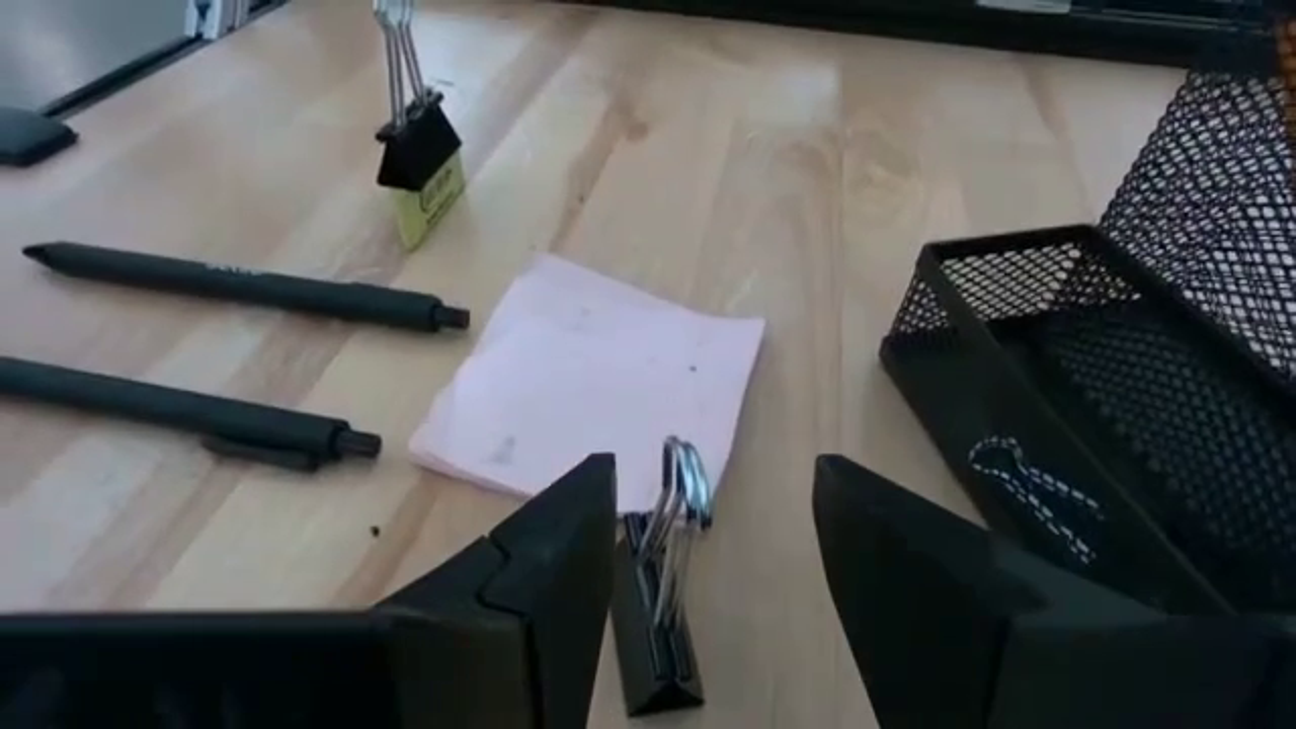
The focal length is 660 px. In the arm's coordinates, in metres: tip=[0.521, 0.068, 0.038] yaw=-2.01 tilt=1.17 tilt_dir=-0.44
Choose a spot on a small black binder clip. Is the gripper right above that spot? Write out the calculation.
Small black binder clip: pixel (659, 596)
Spot straight below the gripper: (696, 600)
Gap right in the image: about -0.009 m
Gap up in the image: about -0.007 m
Image right, in the arm's axes = (cos(yaw), sin(yaw)) = (cos(-2.01), sin(-2.01)) = (-0.425, -0.905)
Image up, in the arm's axes = (-sin(yaw), cos(yaw)) = (0.905, -0.425)
Move = gap right * image right + gap up * image up = -0.009 * (-0.425, -0.905) + (-0.007) * (0.905, -0.425) = (-0.003, 0.011) m
Goal = tip + move = (0.521, 0.068) + (-0.003, 0.011) = (0.518, 0.079) m
Distance to move = sqrt((-0.003)^2 + 0.011^2) = 0.011 m
Lined up (within 0.02 m)? 0.011 < 0.02, so yes
